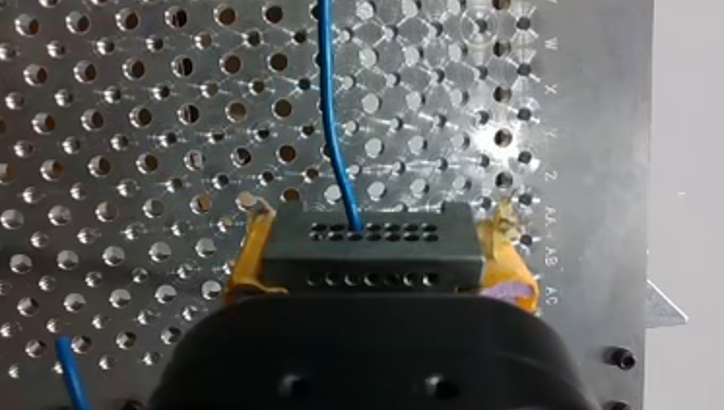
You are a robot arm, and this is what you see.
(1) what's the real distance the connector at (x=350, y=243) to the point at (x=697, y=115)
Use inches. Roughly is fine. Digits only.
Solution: 10
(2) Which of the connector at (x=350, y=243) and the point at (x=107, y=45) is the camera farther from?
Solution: point at (x=107, y=45)
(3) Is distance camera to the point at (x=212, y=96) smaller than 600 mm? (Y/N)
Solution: Y
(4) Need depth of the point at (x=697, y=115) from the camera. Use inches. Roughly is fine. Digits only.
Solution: 11
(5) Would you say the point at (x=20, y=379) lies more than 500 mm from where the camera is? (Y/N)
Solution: N
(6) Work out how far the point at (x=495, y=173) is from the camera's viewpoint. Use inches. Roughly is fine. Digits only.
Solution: 11
